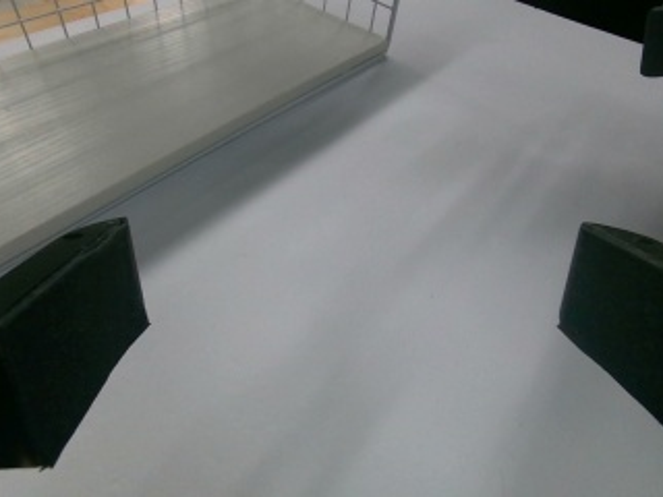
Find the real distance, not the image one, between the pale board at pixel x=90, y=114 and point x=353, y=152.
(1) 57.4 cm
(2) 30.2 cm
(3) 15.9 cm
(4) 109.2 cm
3

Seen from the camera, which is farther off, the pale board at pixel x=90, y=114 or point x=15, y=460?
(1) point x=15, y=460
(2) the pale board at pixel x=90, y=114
2

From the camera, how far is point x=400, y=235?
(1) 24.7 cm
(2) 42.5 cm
1

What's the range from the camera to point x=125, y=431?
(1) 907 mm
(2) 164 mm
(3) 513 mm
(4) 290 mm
2

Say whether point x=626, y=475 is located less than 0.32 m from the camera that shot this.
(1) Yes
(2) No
1

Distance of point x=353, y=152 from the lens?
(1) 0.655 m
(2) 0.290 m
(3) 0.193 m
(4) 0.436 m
2

